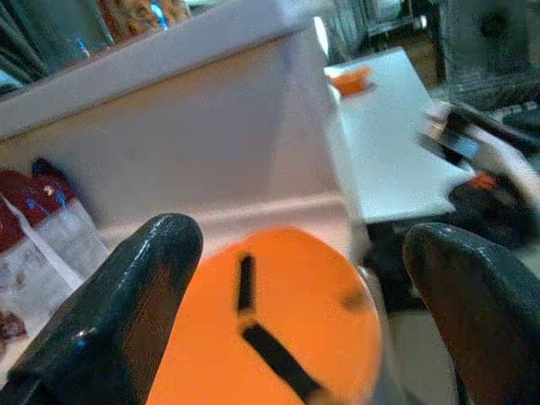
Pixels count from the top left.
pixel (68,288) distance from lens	16.4 inches.
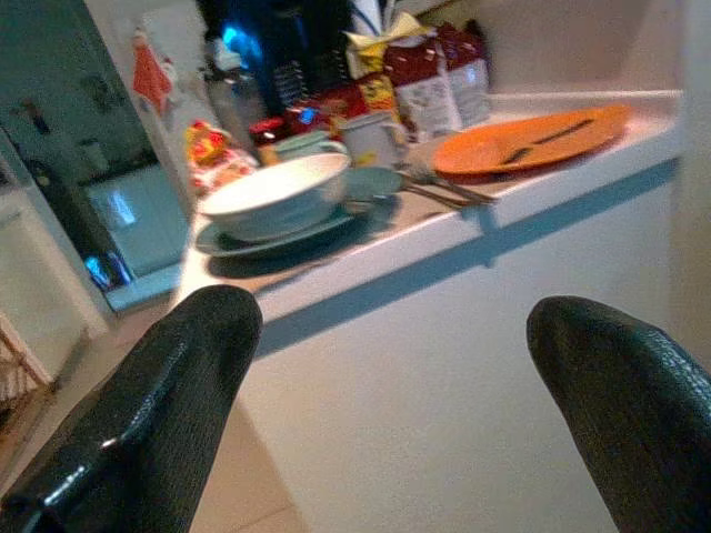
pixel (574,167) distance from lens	17.7 inches.
